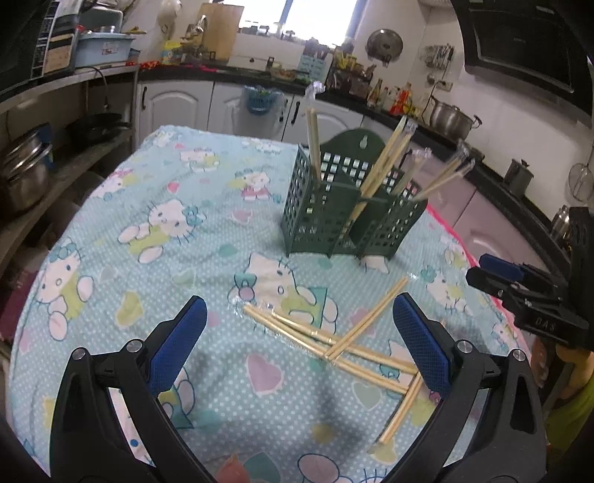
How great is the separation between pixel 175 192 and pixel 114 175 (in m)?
0.15

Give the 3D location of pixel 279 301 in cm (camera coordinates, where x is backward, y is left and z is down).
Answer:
(-22.8, 1.7, 6.5)

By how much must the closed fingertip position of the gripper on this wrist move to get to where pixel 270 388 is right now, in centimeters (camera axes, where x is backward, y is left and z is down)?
(-2.5, 2.1, 8.8)

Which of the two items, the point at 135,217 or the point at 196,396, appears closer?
the point at 196,396

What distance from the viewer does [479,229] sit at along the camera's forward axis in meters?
0.50

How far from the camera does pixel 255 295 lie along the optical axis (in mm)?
225

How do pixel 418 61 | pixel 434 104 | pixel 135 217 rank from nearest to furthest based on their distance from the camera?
pixel 135 217 < pixel 434 104 < pixel 418 61

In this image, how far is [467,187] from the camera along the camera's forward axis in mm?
542

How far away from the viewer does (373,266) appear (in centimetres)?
31.0

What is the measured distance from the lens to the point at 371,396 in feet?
0.54

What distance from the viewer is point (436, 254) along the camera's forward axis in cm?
37.9

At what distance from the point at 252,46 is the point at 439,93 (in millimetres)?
1340

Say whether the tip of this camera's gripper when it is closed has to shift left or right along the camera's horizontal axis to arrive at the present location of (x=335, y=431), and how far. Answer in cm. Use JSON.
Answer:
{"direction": "right", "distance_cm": 3.2}

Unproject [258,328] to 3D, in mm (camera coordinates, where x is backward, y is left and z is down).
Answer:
(-197, 35, 84)

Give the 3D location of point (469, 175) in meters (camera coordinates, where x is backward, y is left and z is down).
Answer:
(-0.519, -0.512, -0.183)

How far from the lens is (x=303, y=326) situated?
0.21 m

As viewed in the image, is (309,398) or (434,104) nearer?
(309,398)

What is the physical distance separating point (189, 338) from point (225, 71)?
121.1 centimetres

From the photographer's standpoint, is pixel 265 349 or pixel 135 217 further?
pixel 135 217

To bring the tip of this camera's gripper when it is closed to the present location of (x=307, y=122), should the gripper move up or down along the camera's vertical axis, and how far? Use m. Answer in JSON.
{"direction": "up", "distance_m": 0.134}

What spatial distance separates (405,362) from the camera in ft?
0.65

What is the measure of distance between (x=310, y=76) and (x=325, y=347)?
5.543ft

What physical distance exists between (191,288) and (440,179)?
0.31m

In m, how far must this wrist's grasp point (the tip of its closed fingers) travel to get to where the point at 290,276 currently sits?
0.13

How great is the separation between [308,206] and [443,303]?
9.95 inches

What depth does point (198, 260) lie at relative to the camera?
0.24 meters

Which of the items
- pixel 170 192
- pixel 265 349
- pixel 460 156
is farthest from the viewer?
pixel 170 192
